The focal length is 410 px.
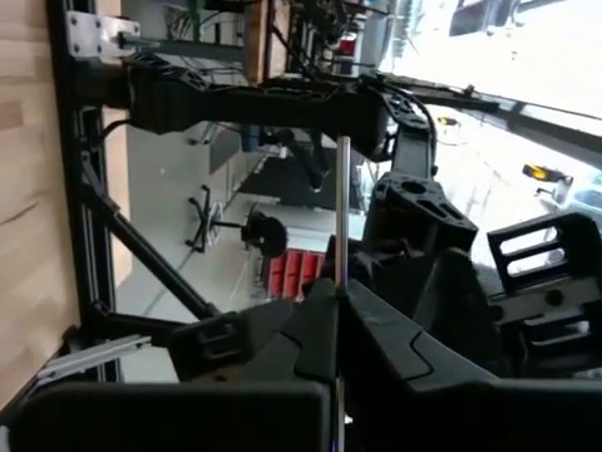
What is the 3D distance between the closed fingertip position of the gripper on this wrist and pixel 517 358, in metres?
0.10

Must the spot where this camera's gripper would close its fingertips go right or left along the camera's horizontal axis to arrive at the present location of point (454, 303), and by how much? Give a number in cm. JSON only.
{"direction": "right", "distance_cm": 5.0}

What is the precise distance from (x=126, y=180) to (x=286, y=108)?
36.2cm

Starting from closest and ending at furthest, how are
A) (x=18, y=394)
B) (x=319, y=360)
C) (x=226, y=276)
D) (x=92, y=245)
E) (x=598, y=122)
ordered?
(x=319, y=360) < (x=18, y=394) < (x=92, y=245) < (x=598, y=122) < (x=226, y=276)

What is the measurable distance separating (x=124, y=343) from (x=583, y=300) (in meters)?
0.63

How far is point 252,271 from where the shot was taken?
17.969 ft

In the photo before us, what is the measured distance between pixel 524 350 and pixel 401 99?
387mm

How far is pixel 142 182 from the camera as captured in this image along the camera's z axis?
2804mm

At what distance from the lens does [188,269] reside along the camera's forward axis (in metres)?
3.88

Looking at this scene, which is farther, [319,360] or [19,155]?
[19,155]

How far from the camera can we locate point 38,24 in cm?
46.3

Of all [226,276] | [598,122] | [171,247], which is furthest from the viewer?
[226,276]

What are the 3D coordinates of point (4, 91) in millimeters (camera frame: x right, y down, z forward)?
(-313, -142, 428)

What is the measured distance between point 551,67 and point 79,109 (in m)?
3.85

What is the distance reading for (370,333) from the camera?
7.4 cm

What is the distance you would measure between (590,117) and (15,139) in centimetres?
320.5

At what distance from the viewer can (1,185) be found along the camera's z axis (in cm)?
43.9

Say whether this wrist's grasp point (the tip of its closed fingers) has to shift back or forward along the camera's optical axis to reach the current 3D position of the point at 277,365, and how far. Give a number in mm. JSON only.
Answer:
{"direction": "back", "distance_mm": 47}

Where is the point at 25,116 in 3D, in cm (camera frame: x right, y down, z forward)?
(-31.5, -12.5, 46.3)

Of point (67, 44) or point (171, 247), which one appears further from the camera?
point (171, 247)

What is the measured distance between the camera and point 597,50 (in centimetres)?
290.0

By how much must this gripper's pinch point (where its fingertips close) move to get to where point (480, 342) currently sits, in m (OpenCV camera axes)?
(0.060, 0.026, 0.049)

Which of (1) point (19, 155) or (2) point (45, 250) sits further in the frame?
(2) point (45, 250)

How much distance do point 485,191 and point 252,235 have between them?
7.899 feet

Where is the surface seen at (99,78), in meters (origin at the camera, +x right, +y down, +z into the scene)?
(-0.252, -0.185, 0.509)

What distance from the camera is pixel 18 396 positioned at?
0.51m

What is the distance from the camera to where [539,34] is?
3561 mm
